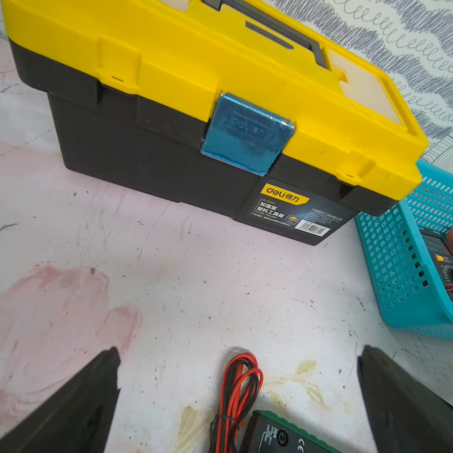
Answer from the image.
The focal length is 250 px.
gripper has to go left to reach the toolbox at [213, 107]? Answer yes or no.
yes
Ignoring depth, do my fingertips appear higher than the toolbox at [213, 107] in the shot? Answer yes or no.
no
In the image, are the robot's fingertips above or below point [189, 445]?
above
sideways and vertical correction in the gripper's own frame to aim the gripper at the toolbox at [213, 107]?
left by 2.1 centimetres, up by 7.2 centimetres
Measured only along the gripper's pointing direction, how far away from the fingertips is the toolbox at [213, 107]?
about 15.1 centimetres
